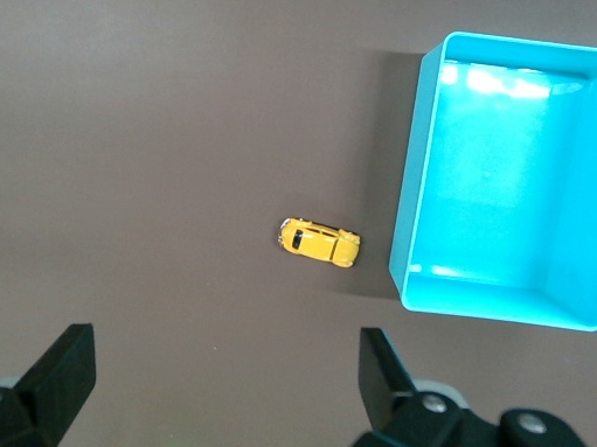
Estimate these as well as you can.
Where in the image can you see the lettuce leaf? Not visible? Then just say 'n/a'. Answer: n/a
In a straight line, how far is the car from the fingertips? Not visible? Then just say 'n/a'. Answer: 17.3 inches
